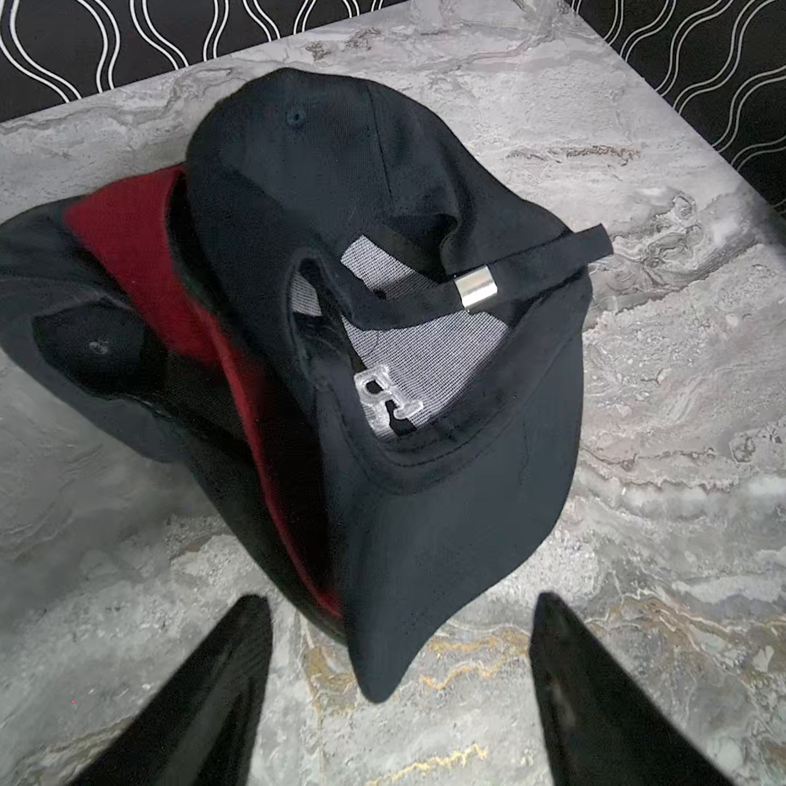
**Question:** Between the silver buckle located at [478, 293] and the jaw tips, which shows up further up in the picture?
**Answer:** the silver buckle located at [478, 293]

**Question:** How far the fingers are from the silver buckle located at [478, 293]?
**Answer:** 0.160 metres

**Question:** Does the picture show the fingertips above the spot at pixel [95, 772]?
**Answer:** yes

